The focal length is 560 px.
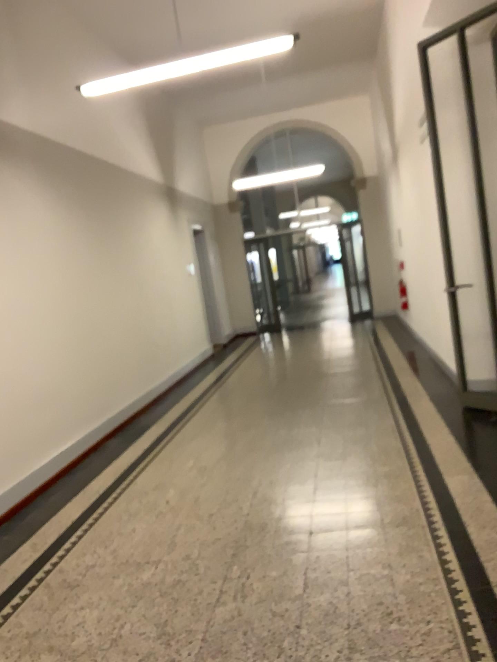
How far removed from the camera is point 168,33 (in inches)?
146

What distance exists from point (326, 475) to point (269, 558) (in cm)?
105

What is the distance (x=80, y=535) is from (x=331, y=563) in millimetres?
1637

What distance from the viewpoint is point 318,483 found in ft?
12.1

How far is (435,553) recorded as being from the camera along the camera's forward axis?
2.66m

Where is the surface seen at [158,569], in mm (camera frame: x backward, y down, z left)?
(-2924, 1251, 477)

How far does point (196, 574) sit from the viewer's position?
2.81 m

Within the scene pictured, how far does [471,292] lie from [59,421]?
3.62m

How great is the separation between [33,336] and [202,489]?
1.94 metres

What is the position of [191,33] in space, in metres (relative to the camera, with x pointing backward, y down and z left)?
(-3.69, -1.94, 0.38)

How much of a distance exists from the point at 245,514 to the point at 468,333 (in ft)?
8.25

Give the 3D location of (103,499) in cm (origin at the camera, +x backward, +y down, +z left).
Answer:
(-400, 121, 104)

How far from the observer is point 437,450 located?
3926mm

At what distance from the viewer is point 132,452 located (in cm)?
497

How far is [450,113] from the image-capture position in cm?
461

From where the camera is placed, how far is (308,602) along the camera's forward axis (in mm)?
2445

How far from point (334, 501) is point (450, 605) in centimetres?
115

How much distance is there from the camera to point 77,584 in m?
2.90
